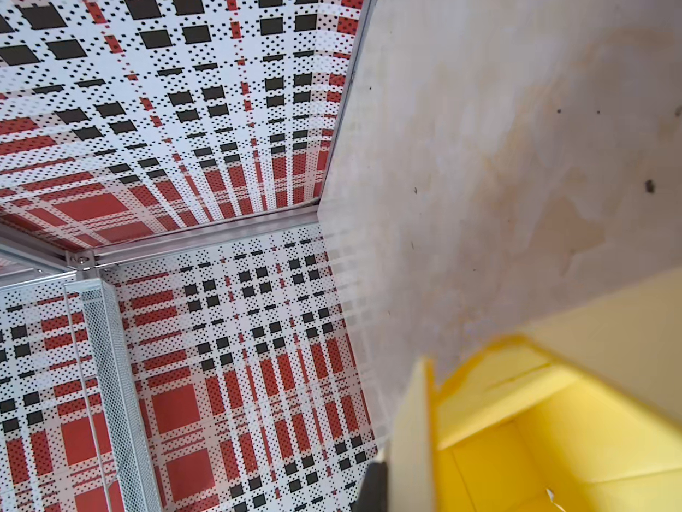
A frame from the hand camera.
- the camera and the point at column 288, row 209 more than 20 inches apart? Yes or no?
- yes
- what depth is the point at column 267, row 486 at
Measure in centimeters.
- 70.3 centimeters
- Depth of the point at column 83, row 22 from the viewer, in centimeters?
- 32.4 centimeters
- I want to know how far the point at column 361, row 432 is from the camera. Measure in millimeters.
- 744 millimeters
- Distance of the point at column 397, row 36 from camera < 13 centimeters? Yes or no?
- no
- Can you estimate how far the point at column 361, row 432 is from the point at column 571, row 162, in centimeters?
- 71.7 centimeters
